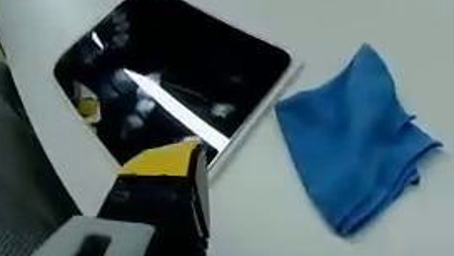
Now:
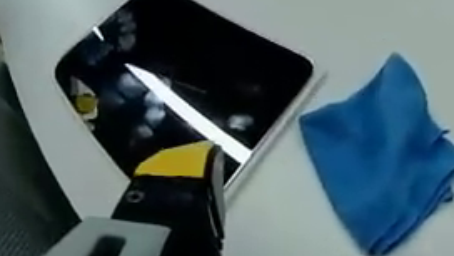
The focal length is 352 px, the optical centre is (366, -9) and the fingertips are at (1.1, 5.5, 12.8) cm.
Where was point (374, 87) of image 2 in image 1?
[346, 76]
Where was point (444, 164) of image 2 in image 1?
[410, 148]
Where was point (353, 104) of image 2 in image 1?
[325, 92]
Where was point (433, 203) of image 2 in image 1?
[399, 184]
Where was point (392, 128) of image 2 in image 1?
[360, 112]
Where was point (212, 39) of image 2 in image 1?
[200, 35]
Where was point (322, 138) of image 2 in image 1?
[296, 123]
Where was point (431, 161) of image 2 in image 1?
[397, 144]
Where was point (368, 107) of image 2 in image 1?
[340, 95]
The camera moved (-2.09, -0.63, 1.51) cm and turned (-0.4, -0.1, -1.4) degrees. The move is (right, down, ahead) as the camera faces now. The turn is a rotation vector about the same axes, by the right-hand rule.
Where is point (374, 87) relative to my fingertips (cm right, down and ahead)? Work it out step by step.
Match in image 1: (346, 76)
Lens distortion: small
With the camera's turn undone = (346, 76) rotated by (0.4, 0.1, 1.4) degrees = (345, 73)
Disparity in x = 345 - 374 = -29 px
Pixels from centre = 345 - 366 = -21 px
Depth = (focal length · move right - pixels from centre · move ahead) / disparity = (352 · (-2.09) - (-21) · 1.51) / (-29) = (-735.68 - (-31.71)) / (-29) = -703.97 / (-29) = 24.3 cm
Right of the camera ≈ 0.6 cm
Down from the camera ≈ 6.8 cm
Offset = (right, down, depth) - fingertips = (0.6, 6.8, 24.3) - (1.1, 5.5, 12.8) = (-0.5, 1.3, 11.5) cm
Between the fingers? no
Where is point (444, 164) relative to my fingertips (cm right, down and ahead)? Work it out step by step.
Match in image 1: (410, 148)
Lens distortion: too large to triangulate
Depth ≈ 19.5 cm
Right of the camera ≈ 4.8 cm
Down from the camera ≈ 10.7 cm
Offset = (right, down, depth) - fingertips = (4.8, 10.7, 19.5) - (1.1, 5.5, 12.8) = (3.7, 5.2, 6.7) cm
Between the fingers? no
